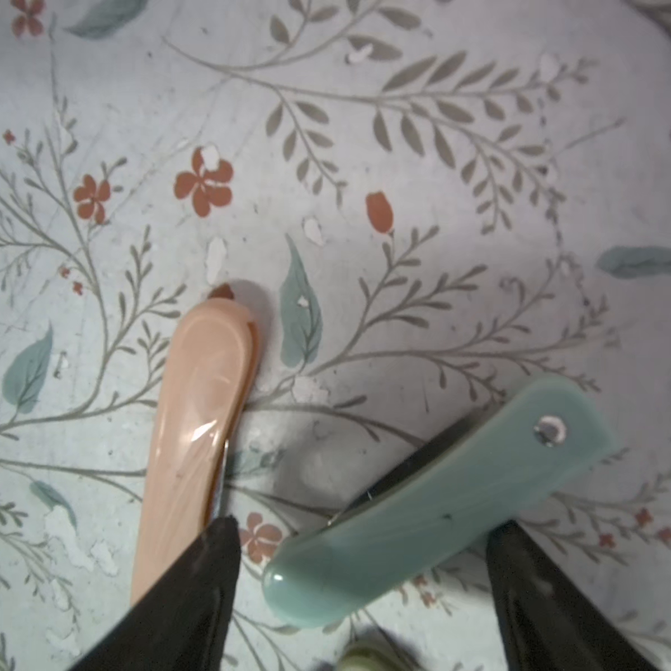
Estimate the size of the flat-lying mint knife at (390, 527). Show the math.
Real size ≈ 9.6 cm
Endpoints: (268, 604), (591, 404)
Apparent size = sqrt((591 - 268)^2 + (604 - 404)^2) = 380 px
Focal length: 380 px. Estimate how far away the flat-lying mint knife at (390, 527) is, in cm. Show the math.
Depth = focal length * real size / apparent size = 380 * 9.6 / 380 = 9.6 cm
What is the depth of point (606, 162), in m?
0.084
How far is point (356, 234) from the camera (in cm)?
9.7
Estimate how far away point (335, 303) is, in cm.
10.0
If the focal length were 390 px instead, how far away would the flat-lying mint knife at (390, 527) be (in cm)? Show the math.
Depth = focal length * real size / apparent size = 390 * 9.6 / 380 = 9.9 cm
